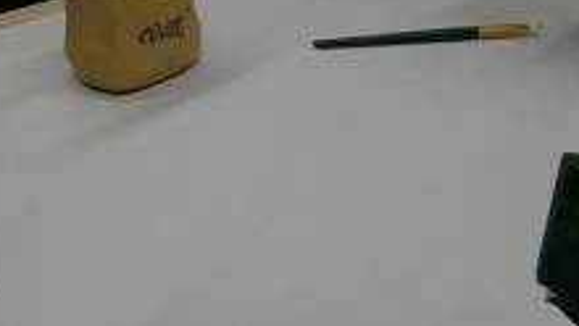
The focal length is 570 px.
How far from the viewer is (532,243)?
230mm

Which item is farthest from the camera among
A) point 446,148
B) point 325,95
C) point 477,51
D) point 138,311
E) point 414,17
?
point 414,17

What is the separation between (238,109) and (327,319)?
0.504ft

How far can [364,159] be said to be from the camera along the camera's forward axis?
0.908ft

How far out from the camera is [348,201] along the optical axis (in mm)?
249

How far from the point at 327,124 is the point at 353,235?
3.45 inches

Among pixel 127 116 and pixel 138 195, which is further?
pixel 127 116

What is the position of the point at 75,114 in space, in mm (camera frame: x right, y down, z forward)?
(-120, -27, 308)

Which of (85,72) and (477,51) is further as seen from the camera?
(477,51)

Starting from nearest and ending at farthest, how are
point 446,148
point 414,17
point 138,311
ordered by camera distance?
point 138,311
point 446,148
point 414,17

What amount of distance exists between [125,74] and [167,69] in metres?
0.028

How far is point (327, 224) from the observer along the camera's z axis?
0.235 metres

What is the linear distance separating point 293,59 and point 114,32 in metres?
0.118

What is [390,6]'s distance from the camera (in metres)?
0.457

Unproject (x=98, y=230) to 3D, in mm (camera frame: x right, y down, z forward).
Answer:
(-78, 27, 226)

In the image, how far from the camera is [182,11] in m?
0.333

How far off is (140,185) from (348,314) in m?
0.113

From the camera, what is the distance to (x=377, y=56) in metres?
0.377

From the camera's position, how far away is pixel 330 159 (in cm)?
27.6

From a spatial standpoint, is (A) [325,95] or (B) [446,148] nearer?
(B) [446,148]

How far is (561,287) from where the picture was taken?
95mm

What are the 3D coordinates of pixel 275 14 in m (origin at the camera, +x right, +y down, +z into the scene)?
(-0.012, -0.114, 0.443)

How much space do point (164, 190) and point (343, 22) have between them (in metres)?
0.232
